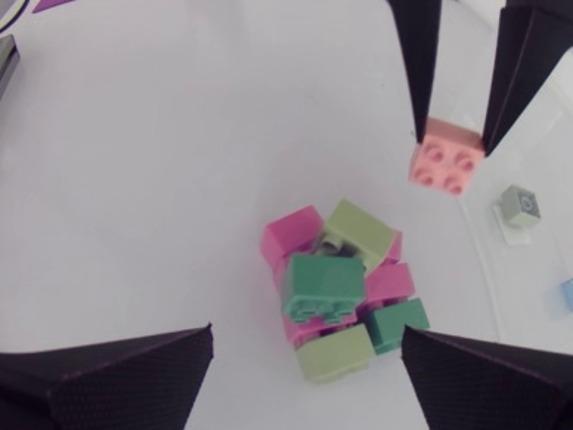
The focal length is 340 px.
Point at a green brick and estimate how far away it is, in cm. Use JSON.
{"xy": [335, 353], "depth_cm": 15.9}
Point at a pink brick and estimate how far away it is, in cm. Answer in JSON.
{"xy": [448, 155], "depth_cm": 14.6}
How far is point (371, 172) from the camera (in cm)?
25.8
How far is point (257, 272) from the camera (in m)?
0.200
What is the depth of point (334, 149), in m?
0.259
